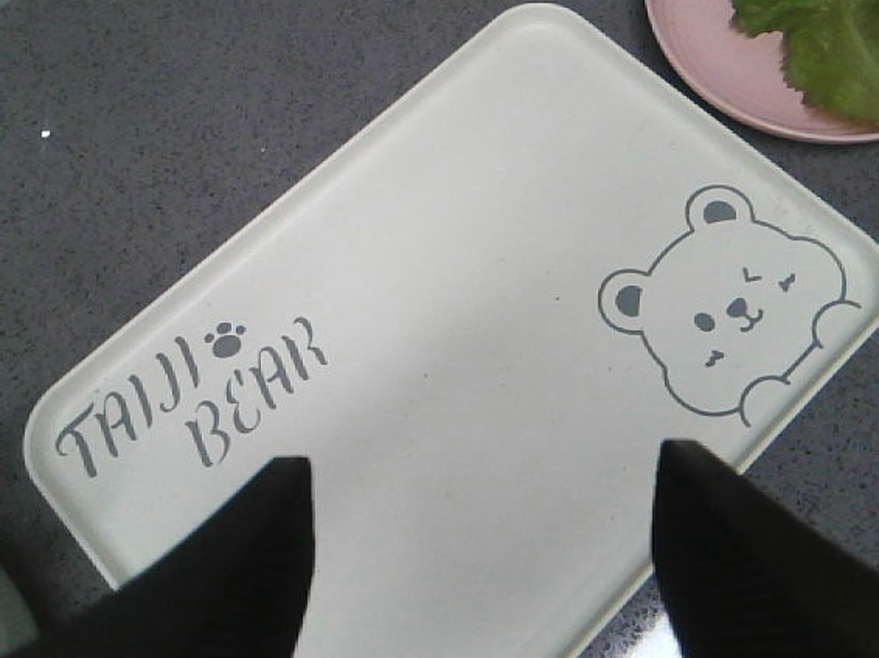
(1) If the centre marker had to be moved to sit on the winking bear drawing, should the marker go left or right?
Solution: Right
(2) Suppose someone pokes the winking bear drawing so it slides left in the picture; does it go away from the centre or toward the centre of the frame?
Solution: Toward the centre
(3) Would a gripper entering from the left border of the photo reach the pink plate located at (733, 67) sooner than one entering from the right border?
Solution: No
